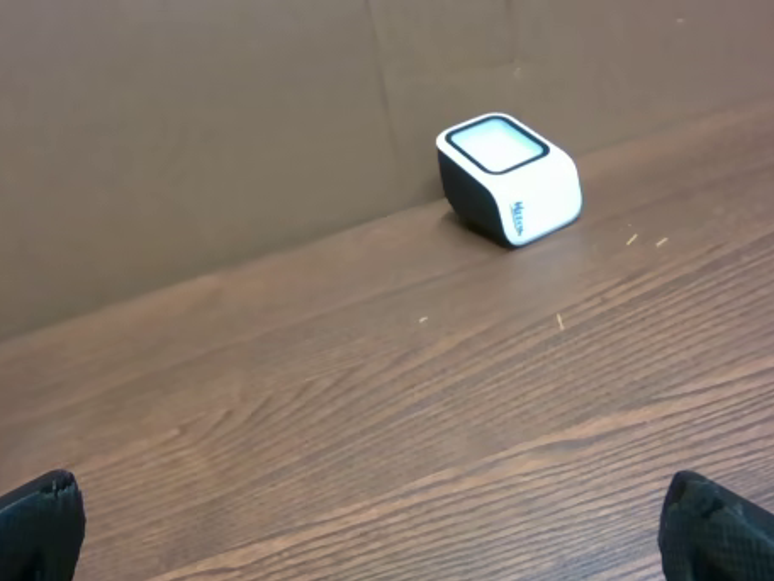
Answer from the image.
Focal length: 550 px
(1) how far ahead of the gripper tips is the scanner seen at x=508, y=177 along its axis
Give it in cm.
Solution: 41.4 cm
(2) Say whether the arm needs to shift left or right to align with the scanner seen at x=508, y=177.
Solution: right
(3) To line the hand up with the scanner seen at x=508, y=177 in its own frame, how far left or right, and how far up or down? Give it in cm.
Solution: 12.8 cm to the right; 3.8 cm down
